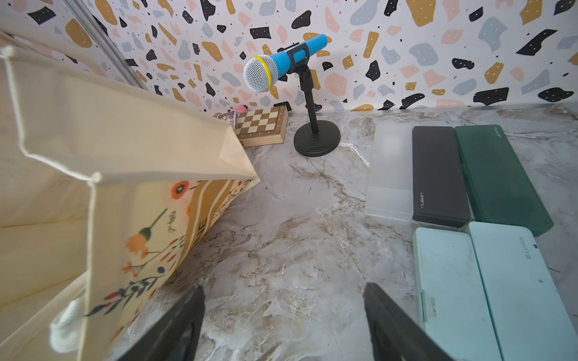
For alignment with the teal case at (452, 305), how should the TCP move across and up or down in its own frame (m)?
right: 0.193m, down: 0.138m
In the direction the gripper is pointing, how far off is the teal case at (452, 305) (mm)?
88mm
